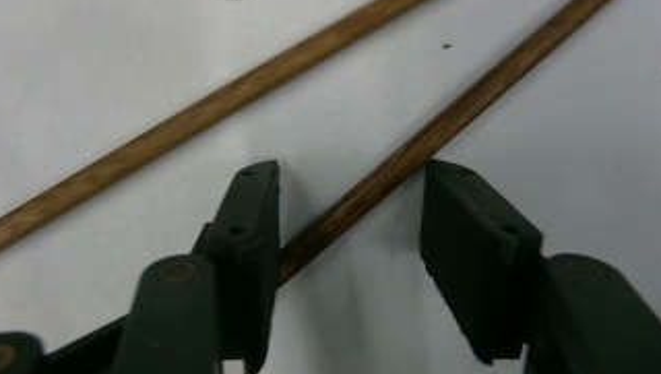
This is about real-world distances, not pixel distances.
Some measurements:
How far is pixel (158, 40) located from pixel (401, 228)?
That's roughly 7.3 centimeters.
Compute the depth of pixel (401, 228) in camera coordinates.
Pixel (401, 228) sits about 11.0 centimeters away.
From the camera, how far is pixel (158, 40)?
That's 10.1 centimeters.
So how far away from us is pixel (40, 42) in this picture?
10.2 centimeters, roughly.
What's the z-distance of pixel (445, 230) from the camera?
I'd estimate 8.4 centimeters.
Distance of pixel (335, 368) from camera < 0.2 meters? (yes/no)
Yes.
